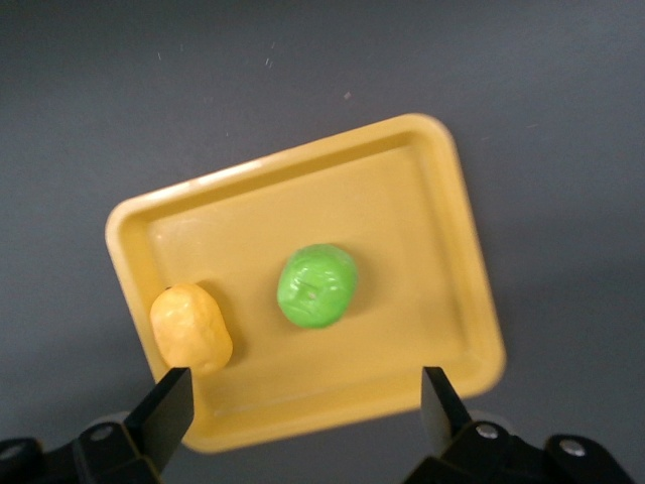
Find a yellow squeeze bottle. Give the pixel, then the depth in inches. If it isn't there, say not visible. not visible
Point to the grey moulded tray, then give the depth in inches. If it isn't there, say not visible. not visible
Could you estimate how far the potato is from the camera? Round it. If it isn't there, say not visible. 14 inches
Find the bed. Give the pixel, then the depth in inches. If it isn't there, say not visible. not visible
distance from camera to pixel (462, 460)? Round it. 4 inches
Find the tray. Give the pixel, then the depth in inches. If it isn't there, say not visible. (455, 262), 14 inches
